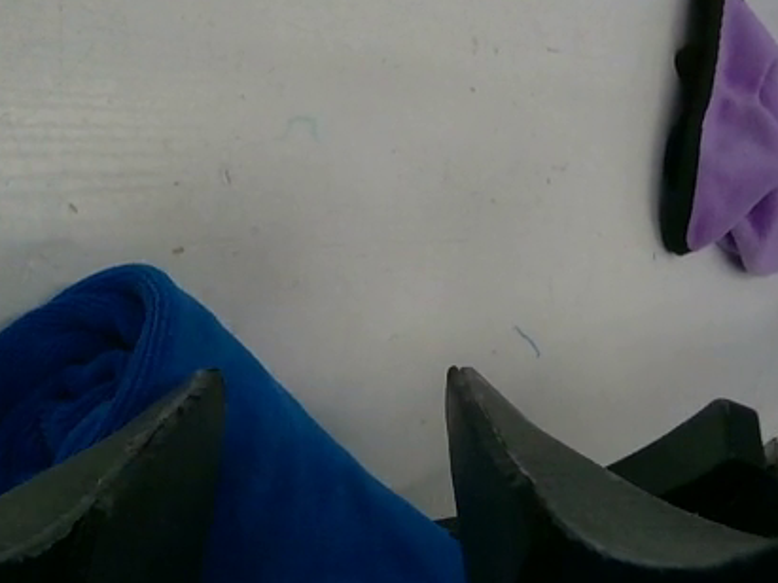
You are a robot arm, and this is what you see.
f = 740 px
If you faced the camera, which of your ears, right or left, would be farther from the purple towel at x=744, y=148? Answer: right
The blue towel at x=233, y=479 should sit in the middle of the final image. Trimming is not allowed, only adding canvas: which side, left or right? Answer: left
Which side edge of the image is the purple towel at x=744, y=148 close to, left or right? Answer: right
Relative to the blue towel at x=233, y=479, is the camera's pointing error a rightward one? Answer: yes
